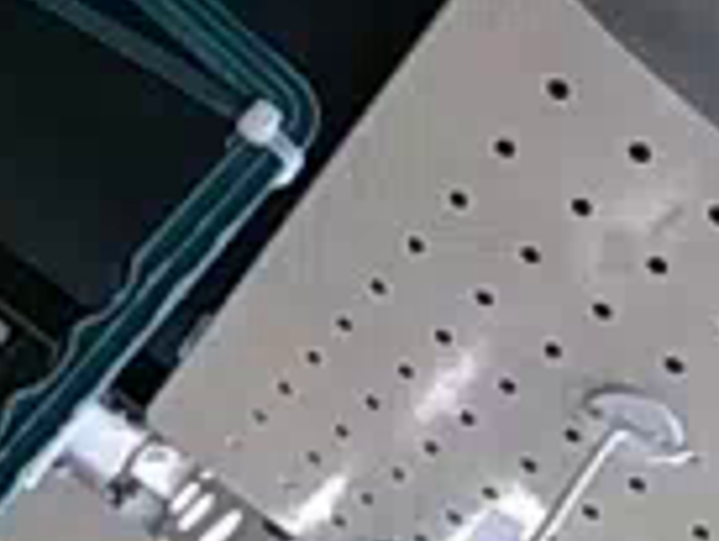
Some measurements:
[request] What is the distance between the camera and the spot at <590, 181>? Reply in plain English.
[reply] 13.1 inches, roughly.
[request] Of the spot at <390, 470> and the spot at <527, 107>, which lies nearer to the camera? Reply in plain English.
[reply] The spot at <527, 107> sits closer.
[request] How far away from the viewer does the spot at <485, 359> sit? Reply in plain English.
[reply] Roughly 15.9 inches from the viewpoint.
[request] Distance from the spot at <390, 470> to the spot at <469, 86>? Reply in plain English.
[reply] I get 7.8 inches.
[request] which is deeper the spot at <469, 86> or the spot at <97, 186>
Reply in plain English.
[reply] Farther: the spot at <97, 186>
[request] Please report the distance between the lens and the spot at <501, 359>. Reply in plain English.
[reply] The depth is 15.7 inches.
